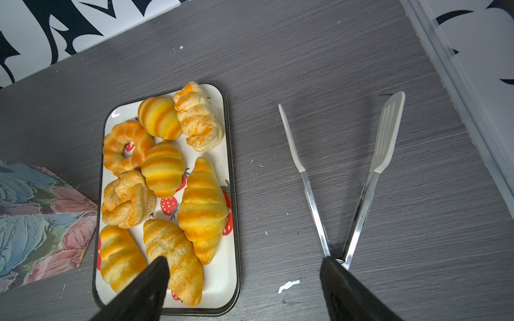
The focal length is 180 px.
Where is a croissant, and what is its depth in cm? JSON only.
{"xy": [200, 126], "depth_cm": 28.3}
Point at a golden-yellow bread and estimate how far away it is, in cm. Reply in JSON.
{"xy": [166, 242], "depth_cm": 26.9}
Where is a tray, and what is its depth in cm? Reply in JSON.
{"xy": [222, 272], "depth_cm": 27.6}
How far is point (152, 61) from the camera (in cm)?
39.9
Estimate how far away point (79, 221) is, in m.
0.31
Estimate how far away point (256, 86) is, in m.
0.33
